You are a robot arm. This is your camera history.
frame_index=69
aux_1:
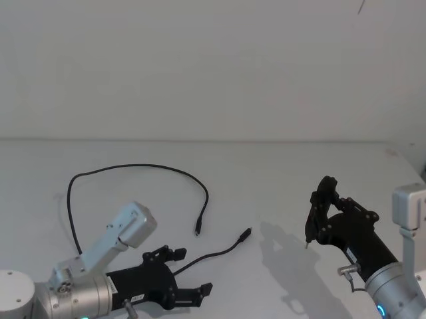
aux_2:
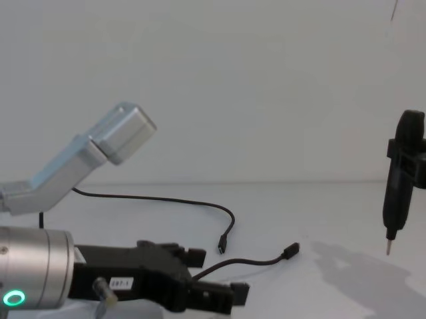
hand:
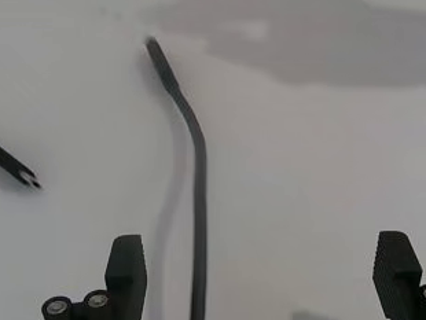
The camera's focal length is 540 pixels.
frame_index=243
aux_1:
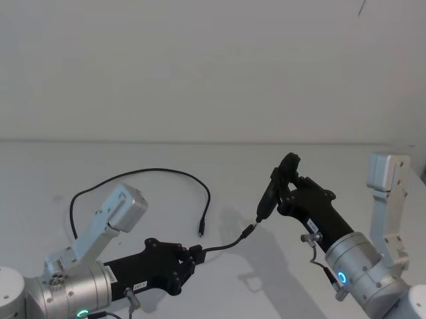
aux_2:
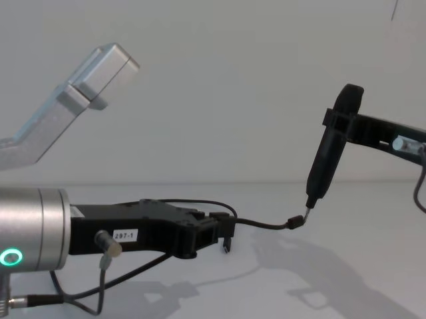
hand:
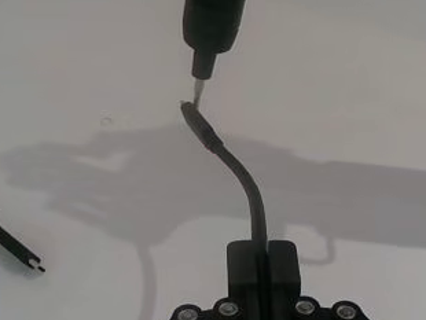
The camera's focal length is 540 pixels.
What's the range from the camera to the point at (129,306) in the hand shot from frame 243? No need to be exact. Looks like 25 centimetres.
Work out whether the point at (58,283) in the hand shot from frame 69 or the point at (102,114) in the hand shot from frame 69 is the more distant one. The point at (102,114) in the hand shot from frame 69 lies farther out.
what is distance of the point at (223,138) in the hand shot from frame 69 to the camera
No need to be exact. Estimated at 25 centimetres.
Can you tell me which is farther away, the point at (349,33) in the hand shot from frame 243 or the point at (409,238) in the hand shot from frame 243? The point at (349,33) in the hand shot from frame 243, I'd say.
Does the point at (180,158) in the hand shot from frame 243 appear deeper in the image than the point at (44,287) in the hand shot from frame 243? yes
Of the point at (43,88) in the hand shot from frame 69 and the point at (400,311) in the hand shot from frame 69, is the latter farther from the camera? no
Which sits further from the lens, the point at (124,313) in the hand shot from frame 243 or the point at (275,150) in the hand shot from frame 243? The point at (275,150) in the hand shot from frame 243 is further away.
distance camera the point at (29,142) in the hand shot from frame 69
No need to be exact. About 26 centimetres.
